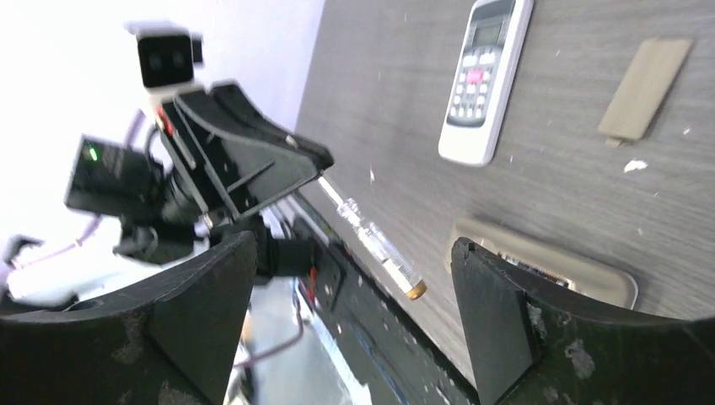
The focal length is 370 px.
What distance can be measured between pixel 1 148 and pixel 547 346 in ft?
2.623

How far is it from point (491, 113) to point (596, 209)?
10.3 centimetres

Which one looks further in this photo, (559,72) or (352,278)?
(352,278)

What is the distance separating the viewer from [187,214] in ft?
1.070

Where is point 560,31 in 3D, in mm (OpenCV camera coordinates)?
(140, -120, 252)

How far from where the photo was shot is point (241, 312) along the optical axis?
0.433 feet

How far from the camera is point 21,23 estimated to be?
0.536 metres

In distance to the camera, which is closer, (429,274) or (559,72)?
(559,72)

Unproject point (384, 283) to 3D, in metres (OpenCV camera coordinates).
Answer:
(0.027, 0.088, 0.403)

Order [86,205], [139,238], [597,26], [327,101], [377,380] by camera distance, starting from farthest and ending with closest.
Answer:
[327,101] > [377,380] > [139,238] > [86,205] > [597,26]

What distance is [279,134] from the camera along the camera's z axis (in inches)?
9.81

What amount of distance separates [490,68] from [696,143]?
0.464 feet

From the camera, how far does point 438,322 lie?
32.2cm

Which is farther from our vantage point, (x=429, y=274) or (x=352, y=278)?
(x=352, y=278)

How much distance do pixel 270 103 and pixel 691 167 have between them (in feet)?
2.220

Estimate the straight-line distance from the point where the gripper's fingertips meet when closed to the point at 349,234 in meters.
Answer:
0.331

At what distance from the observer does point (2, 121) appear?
0.566m

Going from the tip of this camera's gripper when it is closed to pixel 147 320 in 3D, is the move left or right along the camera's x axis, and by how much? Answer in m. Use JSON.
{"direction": "left", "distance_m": 0.041}

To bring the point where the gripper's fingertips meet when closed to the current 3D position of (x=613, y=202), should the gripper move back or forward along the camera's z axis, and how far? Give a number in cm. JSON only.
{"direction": "forward", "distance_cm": 6.2}

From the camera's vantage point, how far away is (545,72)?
0.258 metres

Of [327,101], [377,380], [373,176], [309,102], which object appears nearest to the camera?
[377,380]

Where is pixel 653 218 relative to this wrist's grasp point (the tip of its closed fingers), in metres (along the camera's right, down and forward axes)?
(0.161, -0.009, 0.044)

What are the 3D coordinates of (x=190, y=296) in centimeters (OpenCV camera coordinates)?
(-4.3, 2.4, 9.3)

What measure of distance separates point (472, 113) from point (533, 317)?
240mm

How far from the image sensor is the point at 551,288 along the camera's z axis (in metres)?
0.091

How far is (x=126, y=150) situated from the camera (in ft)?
0.997

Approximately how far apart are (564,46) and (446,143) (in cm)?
10.9
